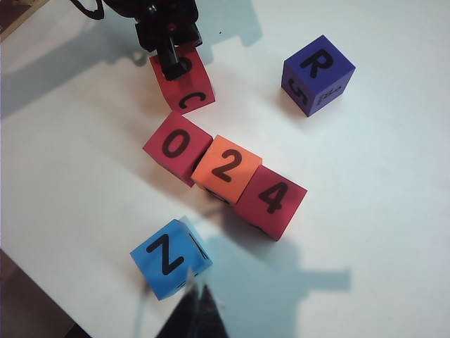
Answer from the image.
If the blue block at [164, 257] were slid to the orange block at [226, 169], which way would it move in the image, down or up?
up
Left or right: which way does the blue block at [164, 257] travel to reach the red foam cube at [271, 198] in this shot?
right
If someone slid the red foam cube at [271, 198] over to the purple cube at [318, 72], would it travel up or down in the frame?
up
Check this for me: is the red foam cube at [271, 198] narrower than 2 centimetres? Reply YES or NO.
NO
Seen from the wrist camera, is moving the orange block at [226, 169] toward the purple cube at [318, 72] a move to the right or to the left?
right
